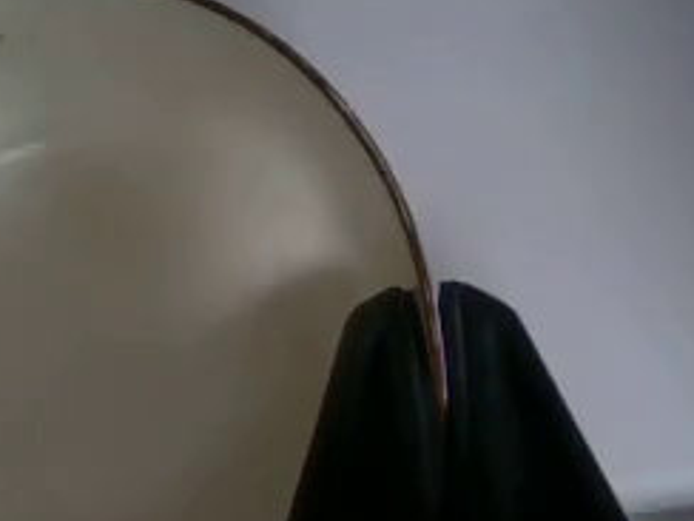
deeper object, the point at x=672, y=385 vs the point at x=146, y=479 - The point at x=672, y=385
the point at x=647, y=317 vs the point at x=226, y=152 closest - The point at x=226, y=152
Euclidean the point at x=647, y=317–the point at x=146, y=479 - 5.4 inches
the point at x=120, y=269 depth - 7.4 inches
nearer item, the point at x=72, y=83 vs the point at x=678, y=388 - The point at x=72, y=83
the point at x=226, y=152 → the point at x=672, y=385 length - 5.3 inches
measured distance the point at x=72, y=83 to the point at x=120, y=269 - 1.5 inches
